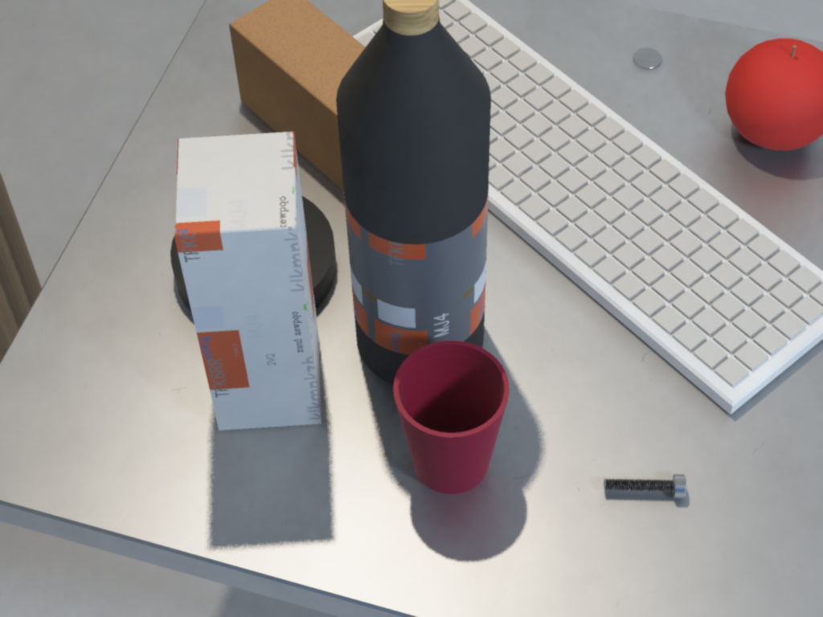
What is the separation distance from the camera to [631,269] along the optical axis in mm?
1068

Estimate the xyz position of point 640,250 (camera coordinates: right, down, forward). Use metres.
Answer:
(0.161, -0.041, 1.078)

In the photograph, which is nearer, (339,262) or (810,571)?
(810,571)

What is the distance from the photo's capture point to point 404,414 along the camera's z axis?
915mm

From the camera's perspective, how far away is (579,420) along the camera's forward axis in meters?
1.012

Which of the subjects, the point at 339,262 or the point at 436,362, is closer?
the point at 436,362

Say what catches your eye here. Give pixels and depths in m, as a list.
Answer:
- coin [647,59]: 1.207 m
- keyboard [636,223]: 1.089 m

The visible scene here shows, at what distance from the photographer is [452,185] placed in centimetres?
87.0

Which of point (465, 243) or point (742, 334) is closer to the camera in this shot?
point (465, 243)

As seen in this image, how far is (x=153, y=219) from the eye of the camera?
3.682 ft

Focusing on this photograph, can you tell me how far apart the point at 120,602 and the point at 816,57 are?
3.499 ft

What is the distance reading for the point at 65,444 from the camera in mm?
1009

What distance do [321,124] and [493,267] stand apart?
0.160 metres

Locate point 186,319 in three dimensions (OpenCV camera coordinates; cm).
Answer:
(-15.7, 0.8, 106.8)

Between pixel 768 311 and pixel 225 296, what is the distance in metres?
0.380

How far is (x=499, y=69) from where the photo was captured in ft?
3.880

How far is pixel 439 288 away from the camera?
3.093 feet

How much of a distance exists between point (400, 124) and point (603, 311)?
28.7 cm
